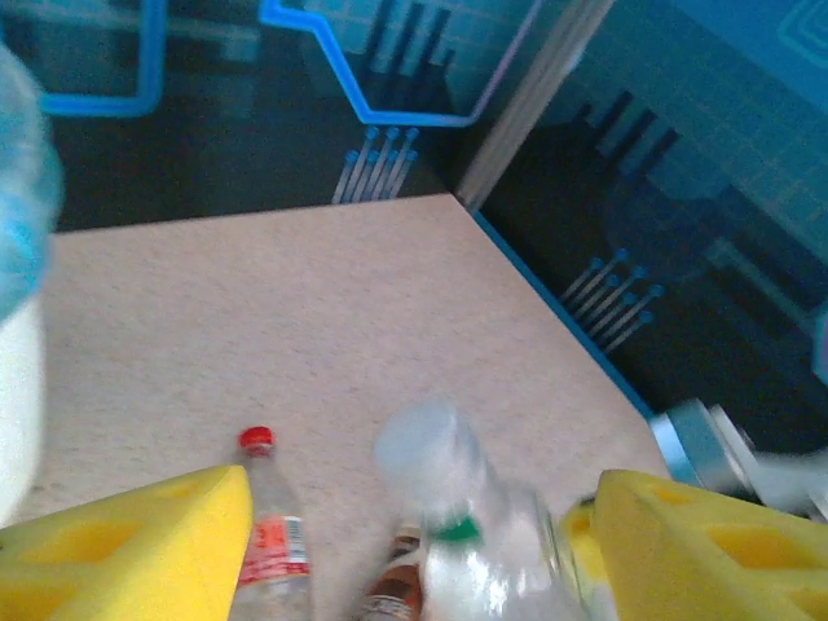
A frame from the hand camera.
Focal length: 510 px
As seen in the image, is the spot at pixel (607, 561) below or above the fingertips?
Below.
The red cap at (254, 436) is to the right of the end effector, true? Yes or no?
No.
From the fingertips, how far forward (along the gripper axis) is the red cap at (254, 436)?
~26.4 centimetres.
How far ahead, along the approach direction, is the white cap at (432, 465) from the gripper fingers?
~7.2 centimetres.
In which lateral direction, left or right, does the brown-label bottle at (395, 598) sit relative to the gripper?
Left.
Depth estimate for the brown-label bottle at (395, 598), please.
~38.5 centimetres.
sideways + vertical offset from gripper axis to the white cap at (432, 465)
0.4 centimetres right, 6.3 centimetres down.
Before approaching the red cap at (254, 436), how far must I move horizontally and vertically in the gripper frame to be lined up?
14.3 centimetres left, 21.9 centimetres down.
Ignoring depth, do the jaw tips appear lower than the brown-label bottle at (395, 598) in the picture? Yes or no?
No.
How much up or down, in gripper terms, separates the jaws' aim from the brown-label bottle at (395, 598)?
30.0 centimetres down.
